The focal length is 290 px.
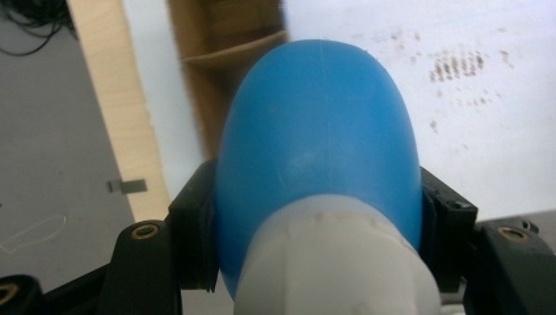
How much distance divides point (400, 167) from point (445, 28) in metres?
0.41

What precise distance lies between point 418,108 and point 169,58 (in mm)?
373

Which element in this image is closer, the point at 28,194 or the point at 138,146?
the point at 138,146

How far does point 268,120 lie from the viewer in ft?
0.26

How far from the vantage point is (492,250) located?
0.06m

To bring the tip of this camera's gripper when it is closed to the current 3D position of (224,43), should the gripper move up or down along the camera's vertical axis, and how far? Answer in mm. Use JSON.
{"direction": "up", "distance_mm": 169}

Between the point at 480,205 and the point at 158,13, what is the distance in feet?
1.84

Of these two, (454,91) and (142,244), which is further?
(454,91)

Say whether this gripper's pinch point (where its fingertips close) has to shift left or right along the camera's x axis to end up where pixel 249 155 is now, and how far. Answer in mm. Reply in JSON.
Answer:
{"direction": "left", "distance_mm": 17}

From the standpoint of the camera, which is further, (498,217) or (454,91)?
(498,217)

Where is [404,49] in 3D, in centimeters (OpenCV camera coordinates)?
(17.7, -15.2, 39.6)

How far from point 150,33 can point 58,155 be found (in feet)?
3.42

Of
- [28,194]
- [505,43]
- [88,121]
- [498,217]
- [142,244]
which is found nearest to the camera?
[142,244]

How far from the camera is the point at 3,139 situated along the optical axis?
45.64 inches

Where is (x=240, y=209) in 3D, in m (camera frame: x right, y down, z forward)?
(-0.010, 0.014, 0.078)

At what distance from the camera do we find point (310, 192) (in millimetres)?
72

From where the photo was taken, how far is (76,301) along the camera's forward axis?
0.216 ft

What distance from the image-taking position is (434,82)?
0.40 meters

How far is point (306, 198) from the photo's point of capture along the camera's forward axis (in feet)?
0.23

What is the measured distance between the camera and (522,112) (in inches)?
15.95

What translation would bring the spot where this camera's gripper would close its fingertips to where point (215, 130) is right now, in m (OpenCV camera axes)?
(-0.076, -0.036, 0.190)

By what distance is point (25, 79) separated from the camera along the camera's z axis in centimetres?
111.1

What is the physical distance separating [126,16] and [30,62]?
1.02 meters

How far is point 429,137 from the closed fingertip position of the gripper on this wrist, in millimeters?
374

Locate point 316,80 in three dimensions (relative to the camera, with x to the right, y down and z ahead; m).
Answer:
(0.011, -0.022, 0.080)

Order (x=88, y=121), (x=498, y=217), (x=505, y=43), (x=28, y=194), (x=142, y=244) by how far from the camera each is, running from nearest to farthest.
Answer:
(x=142, y=244), (x=505, y=43), (x=498, y=217), (x=88, y=121), (x=28, y=194)

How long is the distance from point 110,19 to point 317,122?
0.47m
